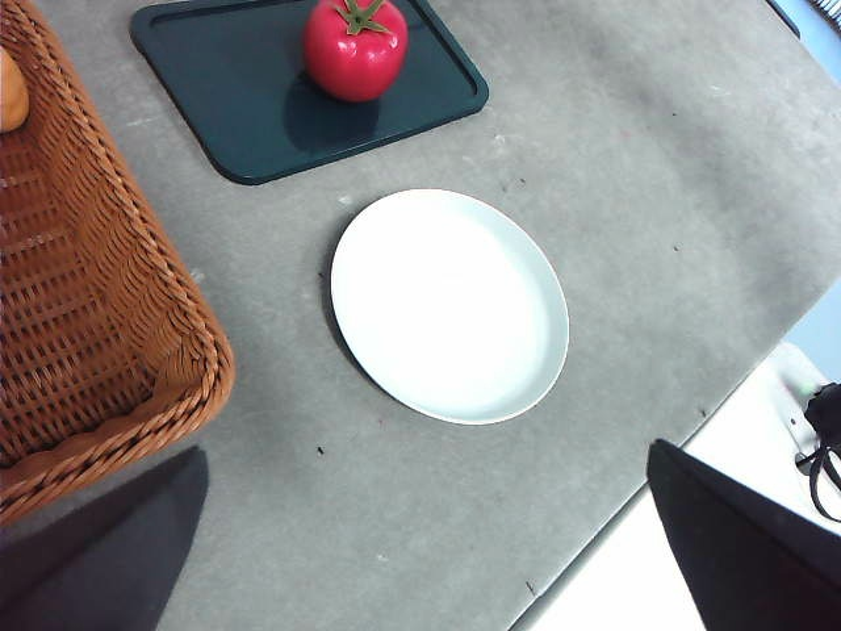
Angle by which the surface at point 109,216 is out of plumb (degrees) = 23
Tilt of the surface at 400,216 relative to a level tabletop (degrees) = 22
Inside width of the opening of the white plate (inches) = 6.9
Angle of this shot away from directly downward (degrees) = 33
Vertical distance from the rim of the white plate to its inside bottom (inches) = 0.5
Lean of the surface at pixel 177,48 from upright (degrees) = 87
